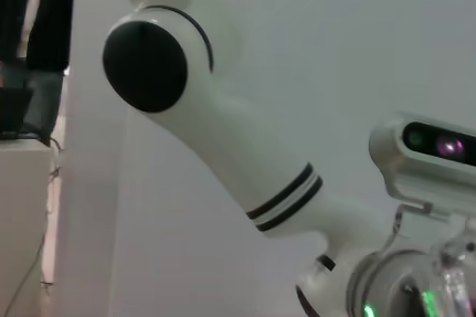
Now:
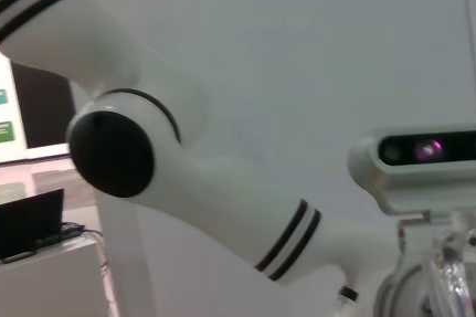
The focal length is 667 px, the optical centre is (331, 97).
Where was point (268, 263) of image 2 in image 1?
[262, 213]
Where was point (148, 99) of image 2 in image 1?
[193, 24]
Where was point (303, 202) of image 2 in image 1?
[309, 165]
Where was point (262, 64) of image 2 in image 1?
[287, 24]
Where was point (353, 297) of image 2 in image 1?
[331, 267]
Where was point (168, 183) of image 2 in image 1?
[192, 110]
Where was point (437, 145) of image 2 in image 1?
[460, 145]
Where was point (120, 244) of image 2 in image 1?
[80, 158]
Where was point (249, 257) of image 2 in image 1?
[243, 202]
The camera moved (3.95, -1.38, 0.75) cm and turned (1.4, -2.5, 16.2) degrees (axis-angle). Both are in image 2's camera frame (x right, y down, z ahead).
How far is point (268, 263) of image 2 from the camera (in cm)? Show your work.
Same point in image 1: (262, 213)
Lens distortion: small
Without the rotation = (262, 213) rotated by (-1.4, 2.5, -16.2) degrees = (328, 240)
Disparity in x = 328 − 268 = 60 px
Pixels from centre = 328 − 331 = -3 px
Depth = (focal length × move right − pixels from centre × move ahead) / disparity = (667 × 3.95 − (-3) × 0.75) / 60 = (2634.65 − (-2.25)) / 60 = 2636.9 / 60 = 43.9 cm
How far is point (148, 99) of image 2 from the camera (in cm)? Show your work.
Same point in image 1: (193, 24)
Lens distortion: small
Without the rotation = (193, 24) rotated by (-1.4, 2.5, -16.2) degrees = (211, 78)
Disparity in x = 211 − 148 = 63 px
Pixels from centre = 211 − 331 = -120 px
Depth = (focal length × move right − pixels from centre × move ahead) / disparity = (667 × 3.95 − (-120) × 0.75) / 63 = (2634.65 − (-90)) / 63 = 2724.65 / 63 = 43.2 cm
